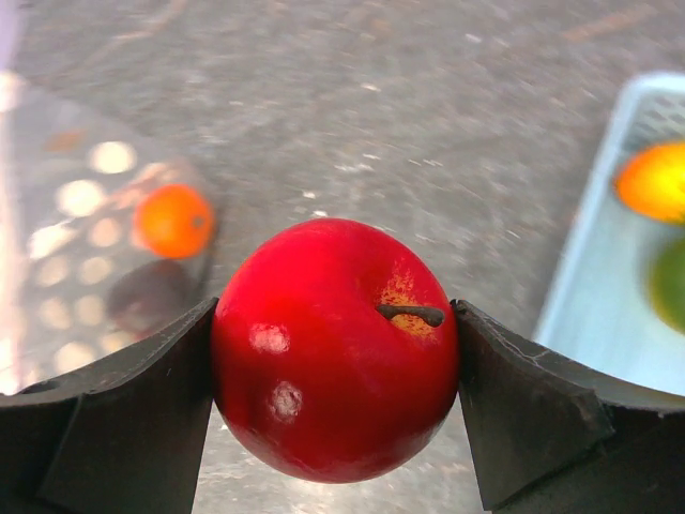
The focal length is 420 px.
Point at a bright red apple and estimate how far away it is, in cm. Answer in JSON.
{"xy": [336, 382], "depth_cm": 10.3}
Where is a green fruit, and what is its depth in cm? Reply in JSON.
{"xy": [667, 273], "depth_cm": 27.7}
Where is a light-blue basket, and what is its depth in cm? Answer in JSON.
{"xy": [597, 320], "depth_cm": 32.2}
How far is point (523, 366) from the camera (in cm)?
8.8
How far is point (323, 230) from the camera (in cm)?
12.7
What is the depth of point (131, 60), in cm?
56.8
